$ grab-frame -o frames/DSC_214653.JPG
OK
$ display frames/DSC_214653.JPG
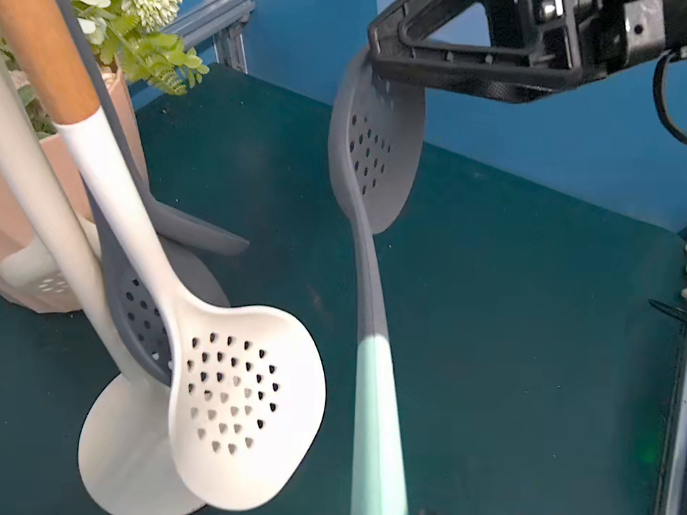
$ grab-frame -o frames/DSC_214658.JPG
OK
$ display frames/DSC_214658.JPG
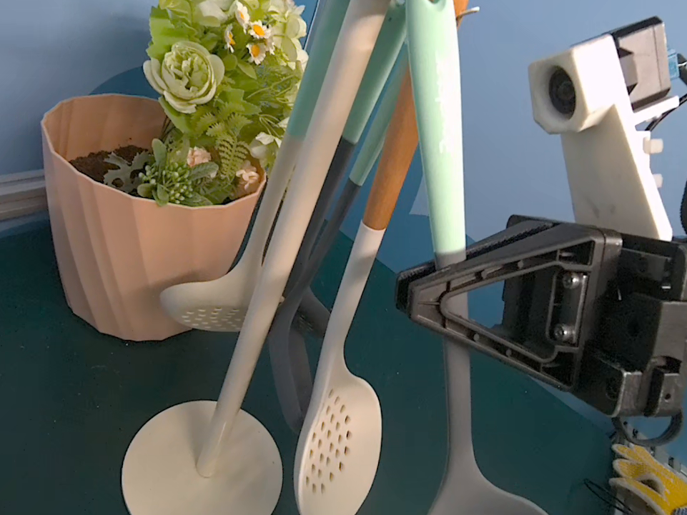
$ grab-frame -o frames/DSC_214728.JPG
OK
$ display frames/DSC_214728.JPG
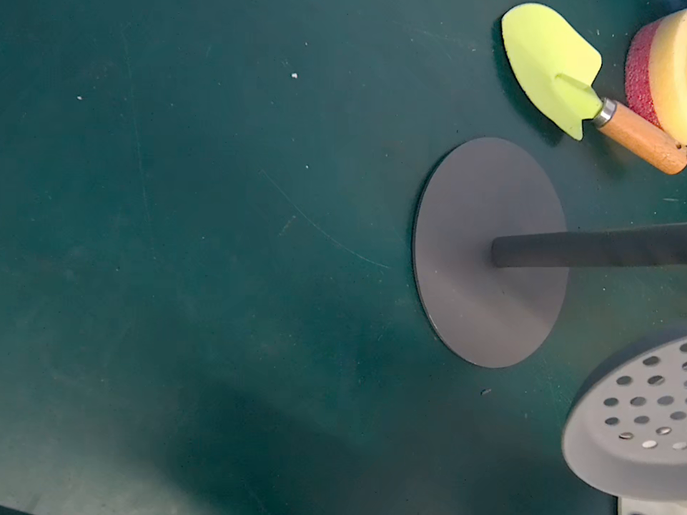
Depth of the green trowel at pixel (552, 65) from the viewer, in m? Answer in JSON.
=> {"estimate_m": 0.322}
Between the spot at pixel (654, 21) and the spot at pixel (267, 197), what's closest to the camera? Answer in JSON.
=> {"estimate": "spot at pixel (267, 197)"}
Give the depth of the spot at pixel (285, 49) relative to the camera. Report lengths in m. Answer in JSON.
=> {"estimate_m": 0.241}
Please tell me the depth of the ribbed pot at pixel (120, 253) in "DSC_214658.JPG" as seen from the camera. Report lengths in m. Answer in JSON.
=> {"estimate_m": 0.432}
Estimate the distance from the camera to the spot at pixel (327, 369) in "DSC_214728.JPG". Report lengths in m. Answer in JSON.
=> {"estimate_m": 0.249}
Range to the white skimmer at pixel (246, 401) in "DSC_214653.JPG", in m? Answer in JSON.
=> {"estimate_m": 0.279}
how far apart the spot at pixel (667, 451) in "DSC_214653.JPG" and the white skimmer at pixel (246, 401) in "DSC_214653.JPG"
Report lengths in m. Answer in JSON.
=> {"estimate_m": 0.355}
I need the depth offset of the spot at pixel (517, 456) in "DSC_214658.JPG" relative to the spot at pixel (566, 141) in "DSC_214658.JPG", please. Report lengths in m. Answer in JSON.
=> {"estimate_m": 0.379}
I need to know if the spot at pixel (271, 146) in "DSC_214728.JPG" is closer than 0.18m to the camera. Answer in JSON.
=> {"estimate": false}
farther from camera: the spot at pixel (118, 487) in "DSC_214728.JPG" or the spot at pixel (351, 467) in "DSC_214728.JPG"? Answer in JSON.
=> {"estimate": "spot at pixel (351, 467) in \"DSC_214728.JPG\""}
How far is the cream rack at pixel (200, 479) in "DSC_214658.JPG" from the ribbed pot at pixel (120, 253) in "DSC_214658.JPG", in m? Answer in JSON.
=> {"estimate_m": 0.197}
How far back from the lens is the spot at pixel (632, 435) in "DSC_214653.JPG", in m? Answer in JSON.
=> {"estimate_m": 0.396}
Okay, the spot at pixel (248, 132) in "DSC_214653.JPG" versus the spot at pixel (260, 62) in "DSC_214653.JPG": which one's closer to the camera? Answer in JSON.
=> {"estimate": "spot at pixel (248, 132) in \"DSC_214653.JPG\""}
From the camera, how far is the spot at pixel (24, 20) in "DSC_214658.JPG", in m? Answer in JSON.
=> {"estimate_m": 0.460}
